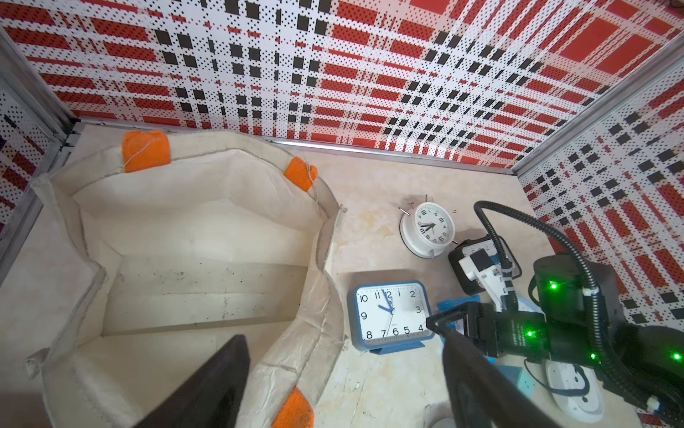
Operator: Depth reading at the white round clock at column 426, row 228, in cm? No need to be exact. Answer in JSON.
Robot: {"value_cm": 53}
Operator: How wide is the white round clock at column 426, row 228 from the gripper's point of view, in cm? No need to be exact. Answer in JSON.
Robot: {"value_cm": 12}
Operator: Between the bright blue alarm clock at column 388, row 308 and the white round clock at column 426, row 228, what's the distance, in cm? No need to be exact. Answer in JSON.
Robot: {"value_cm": 19}
